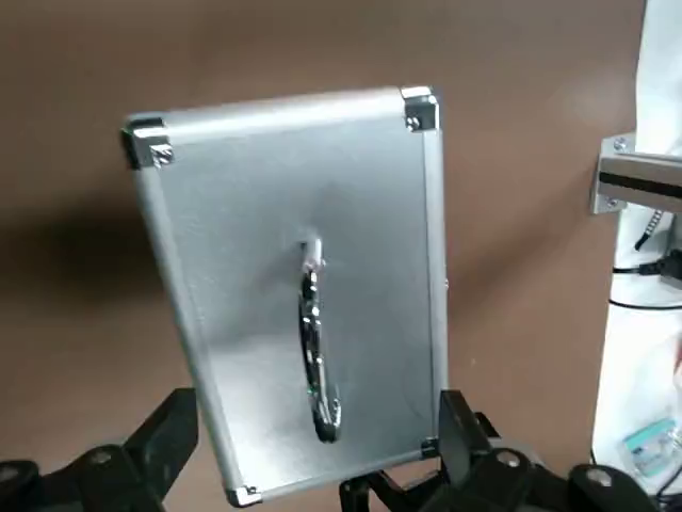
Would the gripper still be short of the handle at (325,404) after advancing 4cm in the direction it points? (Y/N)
Y.
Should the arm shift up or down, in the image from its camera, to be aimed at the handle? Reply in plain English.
In the gripper's camera frame, the direction toward the handle is down.
